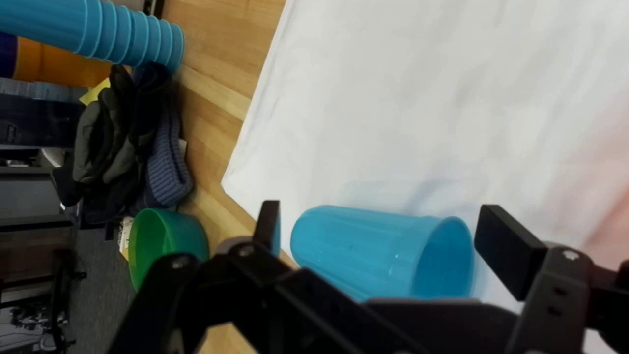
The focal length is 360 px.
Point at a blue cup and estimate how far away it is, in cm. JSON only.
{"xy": [363, 248], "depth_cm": 23.1}
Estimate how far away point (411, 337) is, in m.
0.08
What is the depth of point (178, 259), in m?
0.10
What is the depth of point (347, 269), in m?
0.24
